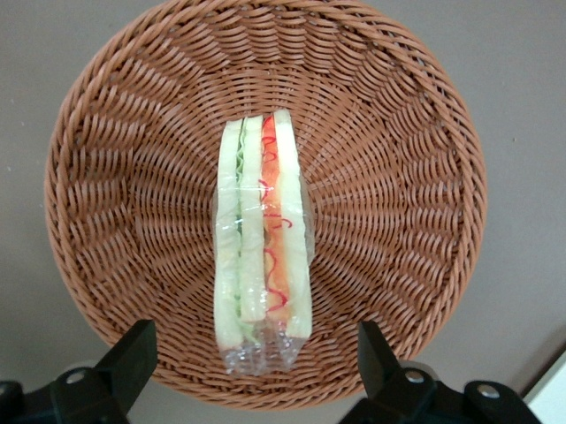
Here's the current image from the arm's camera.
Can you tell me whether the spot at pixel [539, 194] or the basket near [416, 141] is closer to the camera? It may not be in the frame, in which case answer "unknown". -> the basket near [416, 141]
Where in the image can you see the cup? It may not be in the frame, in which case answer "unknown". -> unknown
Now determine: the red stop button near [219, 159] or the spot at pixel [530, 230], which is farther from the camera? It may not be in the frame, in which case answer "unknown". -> unknown
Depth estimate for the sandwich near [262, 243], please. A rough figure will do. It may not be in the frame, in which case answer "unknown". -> 18 centimetres
